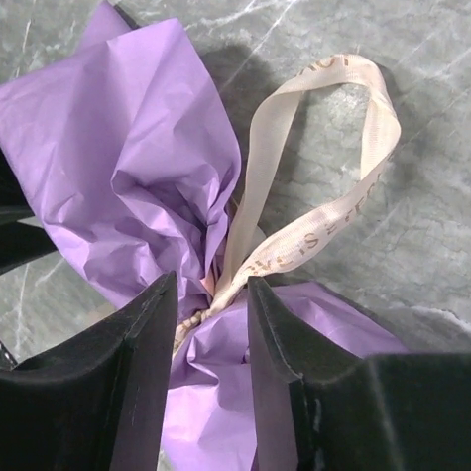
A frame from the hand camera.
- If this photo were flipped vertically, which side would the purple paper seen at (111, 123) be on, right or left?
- Left.
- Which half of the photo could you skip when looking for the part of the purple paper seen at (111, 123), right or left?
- Right.
